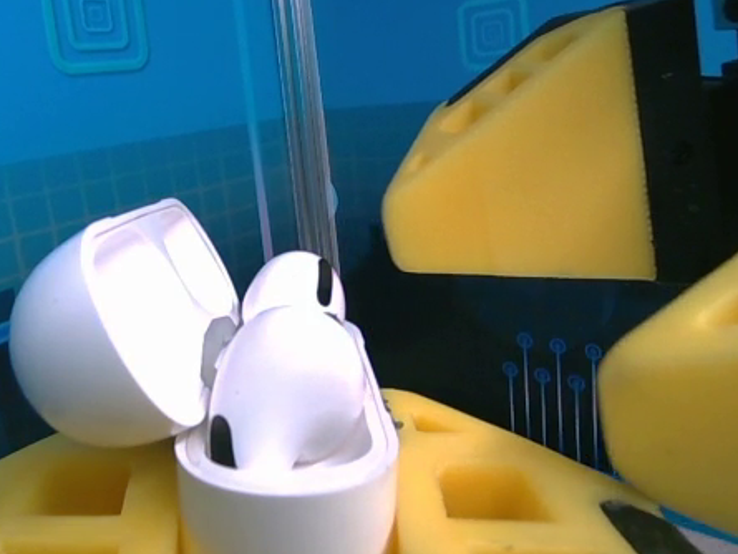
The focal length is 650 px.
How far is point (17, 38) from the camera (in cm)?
58.5
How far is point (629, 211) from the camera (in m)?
0.131
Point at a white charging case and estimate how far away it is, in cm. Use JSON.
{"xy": [111, 315], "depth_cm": 5.8}
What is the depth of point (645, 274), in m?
0.135
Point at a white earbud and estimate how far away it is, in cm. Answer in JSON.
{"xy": [289, 383], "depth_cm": 6.0}
